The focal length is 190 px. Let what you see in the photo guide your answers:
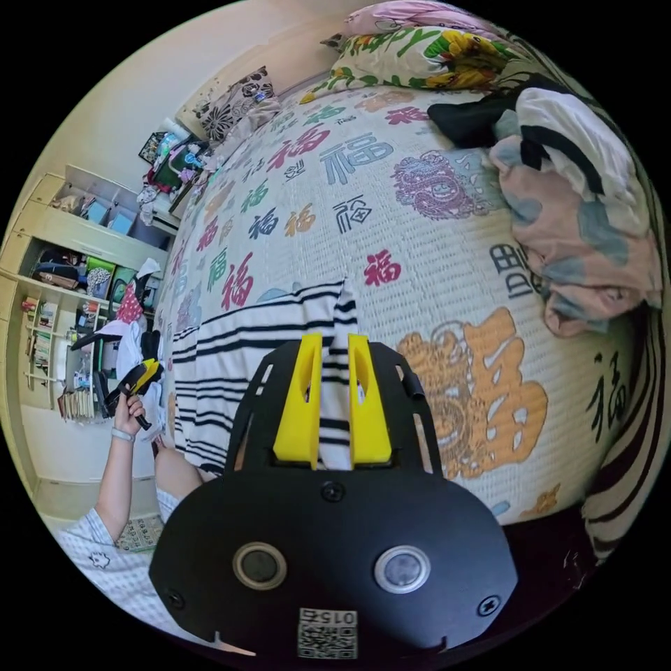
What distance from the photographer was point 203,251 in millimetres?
542

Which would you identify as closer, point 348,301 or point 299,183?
point 348,301

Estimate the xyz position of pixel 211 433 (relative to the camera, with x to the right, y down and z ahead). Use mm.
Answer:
(-279, 204, 353)

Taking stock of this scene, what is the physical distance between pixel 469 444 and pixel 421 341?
13.2 cm

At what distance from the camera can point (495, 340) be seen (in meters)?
0.173

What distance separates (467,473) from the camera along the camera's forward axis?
16.1cm

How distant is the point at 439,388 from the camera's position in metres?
0.193

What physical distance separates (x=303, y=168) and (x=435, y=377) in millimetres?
526

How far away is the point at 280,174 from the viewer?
1.315ft

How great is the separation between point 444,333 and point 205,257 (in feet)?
2.249

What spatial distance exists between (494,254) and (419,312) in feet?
0.422

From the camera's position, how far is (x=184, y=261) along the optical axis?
0.595 metres

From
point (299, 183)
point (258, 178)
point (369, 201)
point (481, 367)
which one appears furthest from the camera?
point (258, 178)

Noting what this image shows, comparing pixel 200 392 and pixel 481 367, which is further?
pixel 200 392

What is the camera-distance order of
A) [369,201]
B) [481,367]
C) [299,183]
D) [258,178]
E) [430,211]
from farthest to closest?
[258,178] > [299,183] > [369,201] > [430,211] > [481,367]

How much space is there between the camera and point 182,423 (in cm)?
42.6

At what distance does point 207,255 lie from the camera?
1.675 feet

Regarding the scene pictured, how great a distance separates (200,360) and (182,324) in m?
0.257

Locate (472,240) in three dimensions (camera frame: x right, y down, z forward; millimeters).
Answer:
(173, -129, 194)

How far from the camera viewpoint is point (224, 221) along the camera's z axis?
50.6cm

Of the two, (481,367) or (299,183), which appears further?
(299,183)

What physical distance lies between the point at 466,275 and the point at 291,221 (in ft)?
1.073

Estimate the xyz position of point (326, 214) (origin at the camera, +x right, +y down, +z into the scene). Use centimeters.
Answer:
(-1.9, -22.2, 30.1)
